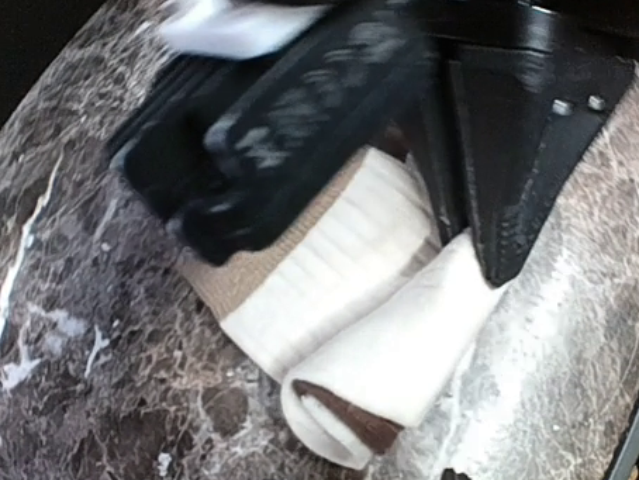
(1) From the spot at pixel x=318, y=397, how far is the short roll at x=394, y=352?
Solution: About 24mm
(2) From the spot at pixel x=601, y=321, how far is the spot at pixel x=30, y=299?
Solution: About 213mm
(3) From the spot at pixel x=66, y=413, how far is the spot at pixel x=615, y=120?
Solution: About 250mm
(4) From the spot at pixel x=173, y=373, how far is the spot at pixel x=49, y=4?
Solution: About 167mm
